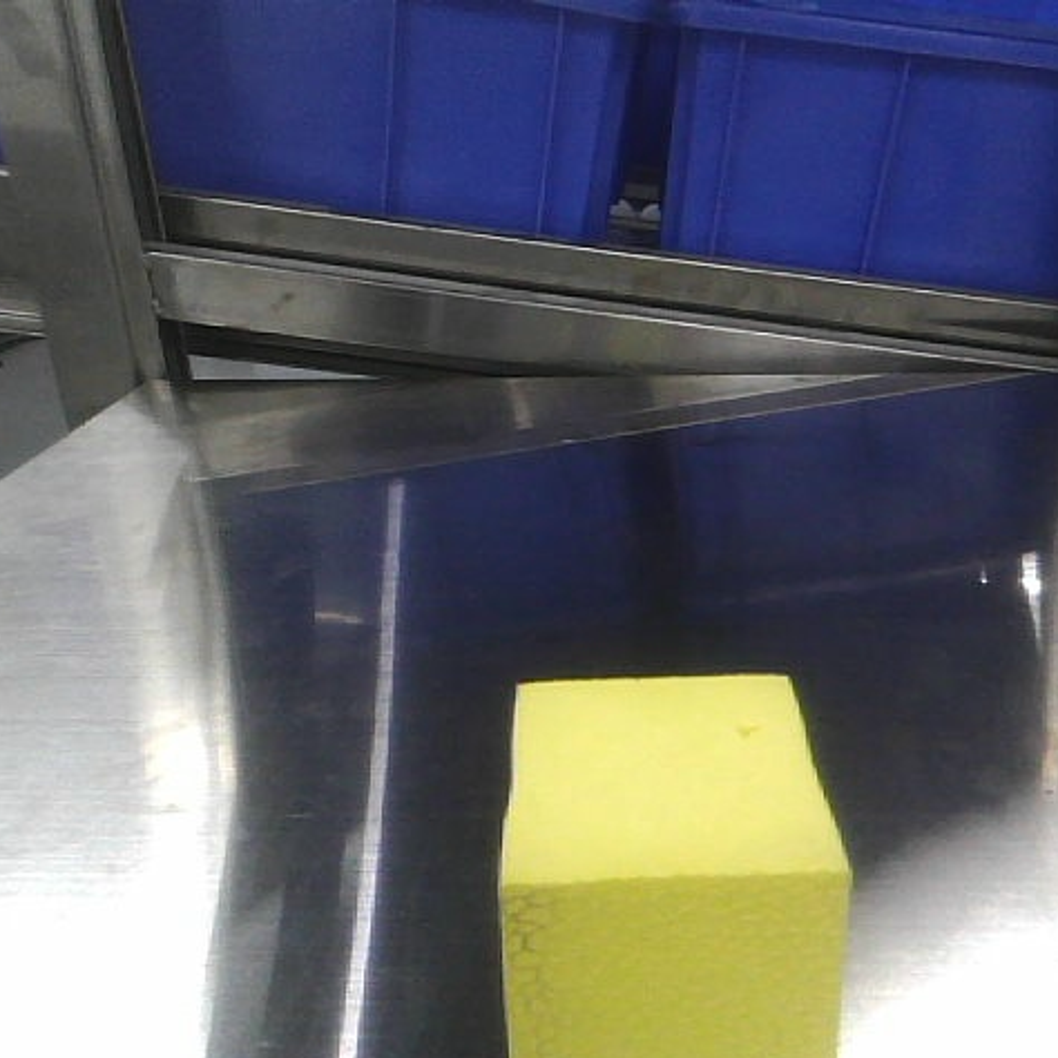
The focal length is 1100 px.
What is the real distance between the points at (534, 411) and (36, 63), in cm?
32.9
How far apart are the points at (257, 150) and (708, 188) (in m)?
0.29
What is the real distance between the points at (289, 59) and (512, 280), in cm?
19.2
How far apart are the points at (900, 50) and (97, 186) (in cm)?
47.5
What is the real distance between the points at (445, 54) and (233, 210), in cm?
16.3
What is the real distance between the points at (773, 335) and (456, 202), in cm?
22.2
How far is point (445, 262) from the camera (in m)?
0.69
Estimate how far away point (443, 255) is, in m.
0.69
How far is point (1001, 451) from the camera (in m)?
0.76
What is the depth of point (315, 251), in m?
0.69
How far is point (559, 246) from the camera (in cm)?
70.3
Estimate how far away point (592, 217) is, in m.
0.73
